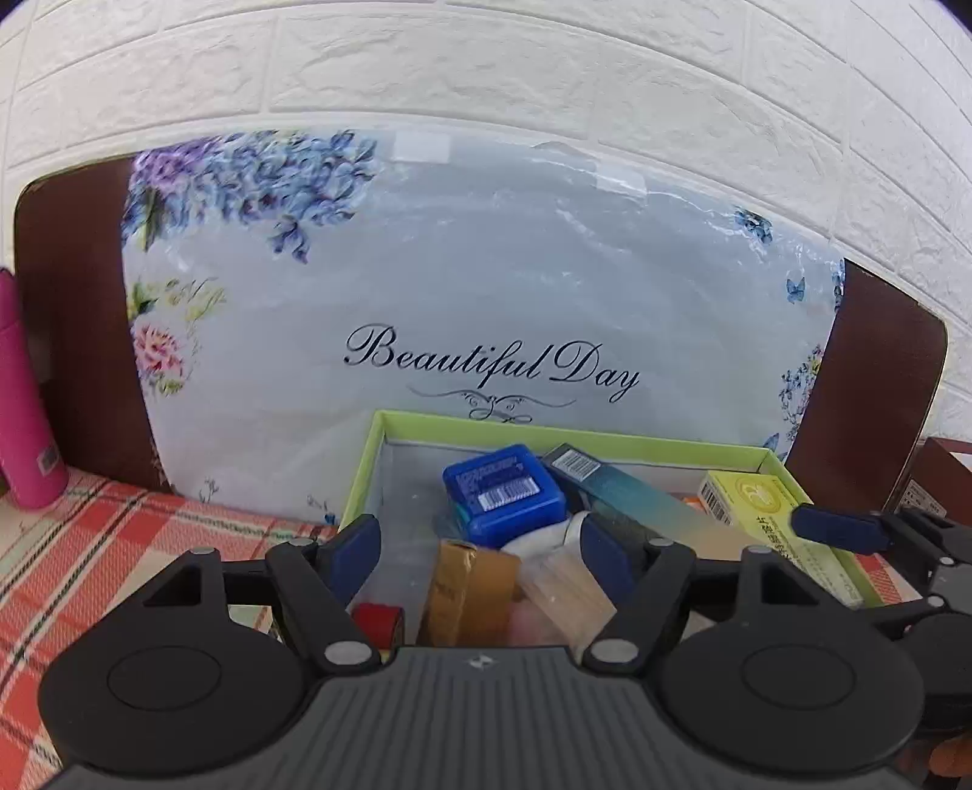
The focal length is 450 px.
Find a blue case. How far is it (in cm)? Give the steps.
Location: (504, 494)
Opposite edges: (457, 513), (552, 479)
Apparent size = √((552 − 457)² + (513 − 479)²) = 101 px
Actual size ≈ 5.3 cm
Distance from the camera = focal length × actual size / apparent size = 450 × 5.3 / 101 = 23.6 cm
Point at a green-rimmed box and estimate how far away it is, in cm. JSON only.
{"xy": [669, 465], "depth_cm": 27.9}
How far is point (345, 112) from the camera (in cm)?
20.7
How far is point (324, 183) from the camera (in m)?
0.204
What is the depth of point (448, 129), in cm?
21.1
